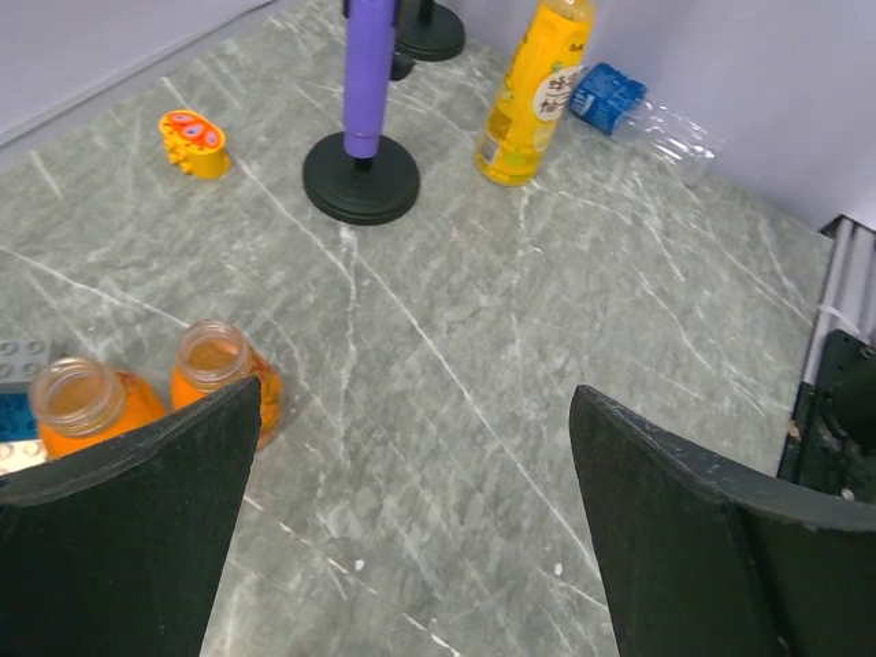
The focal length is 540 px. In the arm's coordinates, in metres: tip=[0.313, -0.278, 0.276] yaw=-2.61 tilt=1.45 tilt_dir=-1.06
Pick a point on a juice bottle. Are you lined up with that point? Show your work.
Juice bottle: at (86, 403)
Where the gripper would land if lowered straight down: (364, 557)
Error right in the image ≈ -0.160 m
Error up in the image ≈ 0.052 m
Image right, in the arm's axes = (cos(yaw), sin(yaw)) = (cos(-2.61), sin(-2.61)) = (-0.862, -0.507)
Image up, in the arm's axes = (-sin(yaw), cos(yaw)) = (0.507, -0.862)
Move = error right × image right + error up × image up = -0.160 × (-0.862, -0.507) + 0.052 × (0.507, -0.862) = (0.164, 0.036) m
New position = tip + move = (0.313, -0.278) + (0.164, 0.036) = (0.477, -0.242) m
Length of the move = √(0.164² + 0.036²) = 0.168 m
Lined up (within 0.02 m)? 0.168 ≥ 0.02, so no
